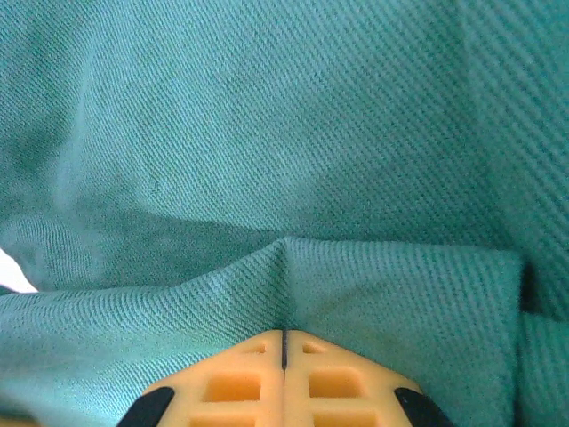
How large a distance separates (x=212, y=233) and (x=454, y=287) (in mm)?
66

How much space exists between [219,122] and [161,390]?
6.4cm

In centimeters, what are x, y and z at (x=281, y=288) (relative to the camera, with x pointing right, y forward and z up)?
(-0.1, 8.9, -1.8)

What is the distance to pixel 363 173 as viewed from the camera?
0.078 meters

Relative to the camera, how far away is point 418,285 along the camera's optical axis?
0.214 ft

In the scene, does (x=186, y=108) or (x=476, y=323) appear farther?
(x=186, y=108)

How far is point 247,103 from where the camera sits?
3.45 inches

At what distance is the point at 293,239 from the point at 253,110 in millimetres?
34

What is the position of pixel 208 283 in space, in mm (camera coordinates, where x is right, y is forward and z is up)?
(-20, 91, -17)

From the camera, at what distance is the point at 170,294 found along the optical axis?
95 mm

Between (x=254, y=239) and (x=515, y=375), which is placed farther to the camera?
(x=254, y=239)

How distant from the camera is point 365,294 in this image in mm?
72

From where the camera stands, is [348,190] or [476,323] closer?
[476,323]

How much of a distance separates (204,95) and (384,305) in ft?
0.226

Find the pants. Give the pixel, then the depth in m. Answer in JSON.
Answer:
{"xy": [267, 133], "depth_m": 0.087}

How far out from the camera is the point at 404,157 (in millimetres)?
74

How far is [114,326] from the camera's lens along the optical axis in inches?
4.00

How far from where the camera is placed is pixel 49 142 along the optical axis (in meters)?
0.132
